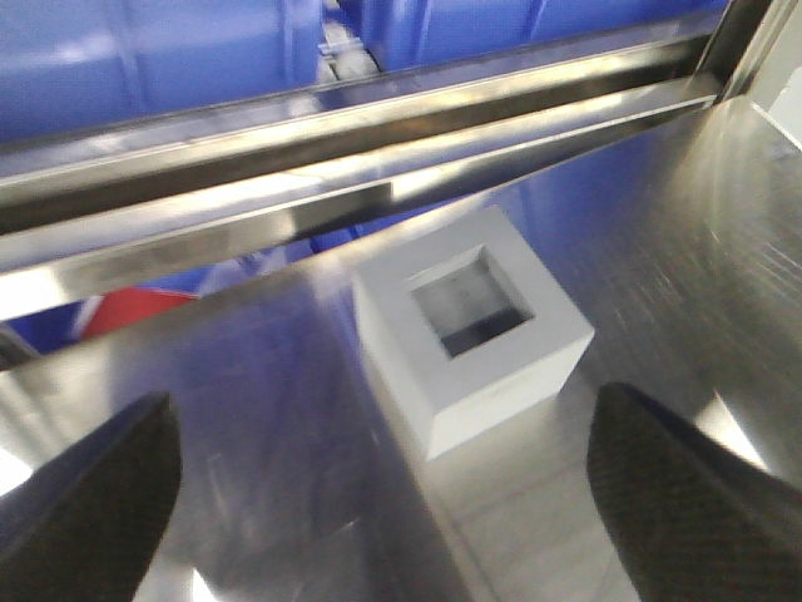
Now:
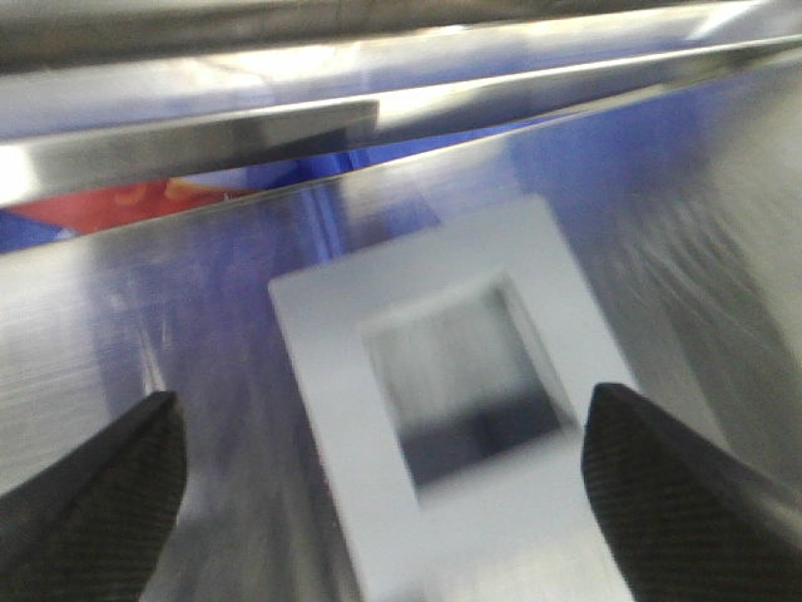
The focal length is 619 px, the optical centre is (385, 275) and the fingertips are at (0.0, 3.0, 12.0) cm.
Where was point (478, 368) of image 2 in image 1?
[475, 304]
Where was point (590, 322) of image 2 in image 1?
[535, 263]
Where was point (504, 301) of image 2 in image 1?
[486, 266]
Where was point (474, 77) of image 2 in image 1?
[456, 158]
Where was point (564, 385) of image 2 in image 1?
[524, 297]
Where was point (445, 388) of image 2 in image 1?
[458, 315]
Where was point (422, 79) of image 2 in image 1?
[419, 165]
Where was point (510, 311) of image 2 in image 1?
[490, 270]
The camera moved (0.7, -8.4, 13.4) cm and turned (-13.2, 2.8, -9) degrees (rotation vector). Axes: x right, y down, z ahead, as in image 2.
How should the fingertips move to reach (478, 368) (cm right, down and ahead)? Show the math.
In image 1: (475, 304)
Lens distortion: small
Corrected for the turn = (475, 304) rotated by (13.2, -2.8, 9) degrees = (451, 172)
Disparity in y = 172 - 368 = -196 px
Pixels from centre = 172 - 275 = -103 px
Depth = (focal length * move down - pixels from centre * move ahead) / disparity = (619 * (-8.4) - (-103) * 13.4) / (-196) = (-5199.6 - (-1380.2)) / (-196) = -3819.4 / (-196) = 19.5 cm
Right of the camera = (x - centre x) * depth / focal length = (478 - 385) * 19.5 / 619 = 2.9 cm
Down from the camera = (y - centre y) * depth / focal length = (368 - 275) * 19.5 / 619 = 2.9 cm
From the fingertips = (right, down, depth) - fingertips = (2.9, 2.9, 19.5) - (0.0, 3.0, 12.0) = (2.9, -0.1, 7.5) cm
Would the fingertips close on that exact spot? no
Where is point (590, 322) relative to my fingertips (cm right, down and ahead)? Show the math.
In image 1: (535, 263)
Lens distortion: small
Corrected for the turn = (535, 263) rotated by (13.2, -2.8, 9) degrees = (518, 141)
Disparity in y = 141 - 322 = -181 px
Pixels from centre = 141 - 275 = -134 px
Depth = (focal length * move down - pixels from centre * move ahead) / disparity = (619 * (-8.4) - (-134) * 13.4) / (-181) = (-5199.6 - (-1795.6)) / (-181) = -3404 / (-181) = 18.8 cm
Right of the camera = (x - centre x) * depth / focal length = (590 - 385) * 18.8 / 619 = 6.2 cm
Down from the camera = (y - centre y) * depth / focal length = (322 - 275) * 18.8 / 619 = 1.4 cm
From the fingertips = (right, down, depth) - fingertips = (6.2, 1.4, 18.8) - (0.0, 3.0, 12.0) = (6.2, -1.6, 6.8) cm
Would the fingertips close on that exact spot? no
